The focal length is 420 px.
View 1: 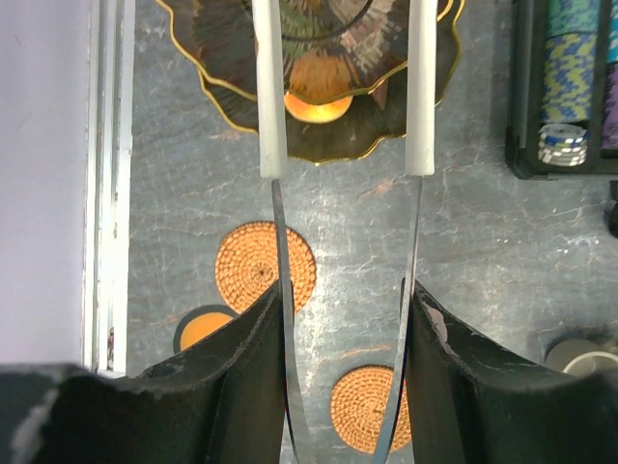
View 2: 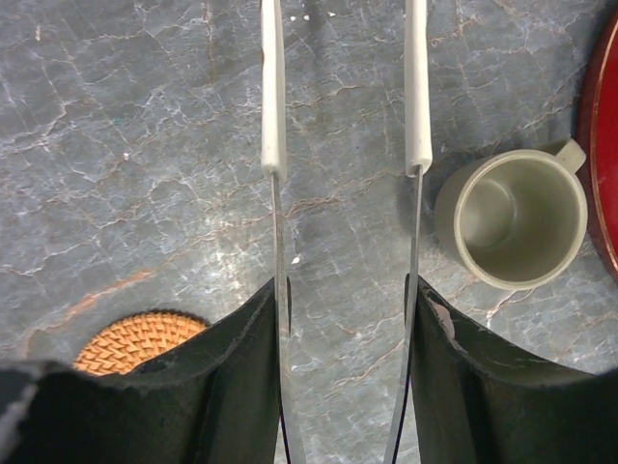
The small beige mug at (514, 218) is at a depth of 0.229m.
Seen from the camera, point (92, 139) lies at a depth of 0.232m.
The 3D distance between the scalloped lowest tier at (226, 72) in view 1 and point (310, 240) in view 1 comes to 0.204m.
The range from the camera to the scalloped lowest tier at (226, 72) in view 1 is 0.274m.
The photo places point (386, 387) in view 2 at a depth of 0.251m.
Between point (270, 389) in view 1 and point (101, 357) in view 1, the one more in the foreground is point (270, 389) in view 1.
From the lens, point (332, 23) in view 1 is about 0.288m away.
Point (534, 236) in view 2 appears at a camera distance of 0.213m.
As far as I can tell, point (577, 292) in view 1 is 0.395m from the camera.
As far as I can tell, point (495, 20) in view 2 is 0.226m from the camera.
